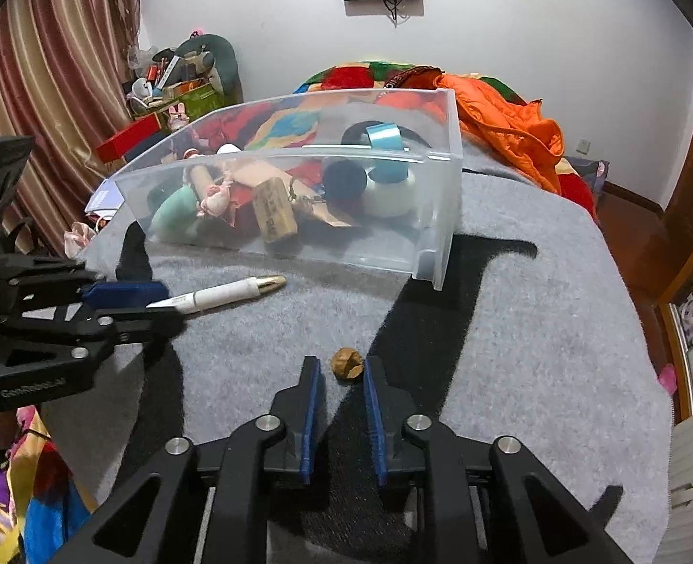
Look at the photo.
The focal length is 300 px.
Which lies at a shorter distance from the camera: the surface at (323,346) or the surface at (376,270)?
The surface at (323,346).
Which lies at a shorter distance from the camera: the surface at (324,222) or the surface at (450,51)?
The surface at (324,222).
Which lies at a shorter distance from the camera: the surface at (494,128) or the surface at (586,361)?
The surface at (586,361).
Estimate the distance from the camera to the surface at (418,257).
About 15.1 cm.
